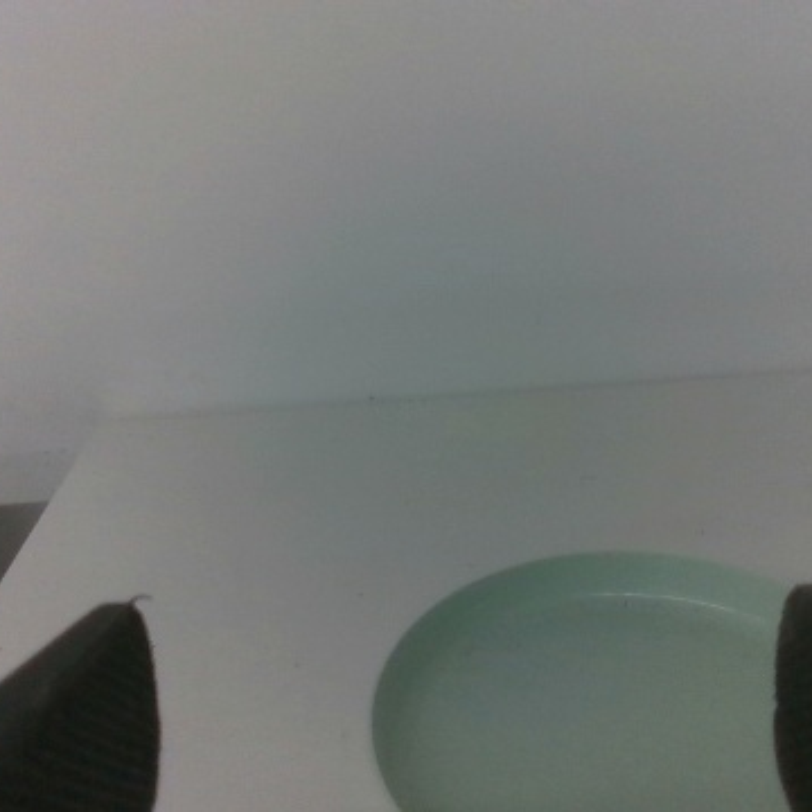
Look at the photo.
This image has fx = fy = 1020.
Measured sideways from the fingers, the position of the mint bowl at (x=619, y=675) is 6.9 cm to the right.
Ignoring sideways offset, the mint bowl at (x=619, y=675) is ahead of the fingertips along the gripper's pointing direction by 23.8 cm.
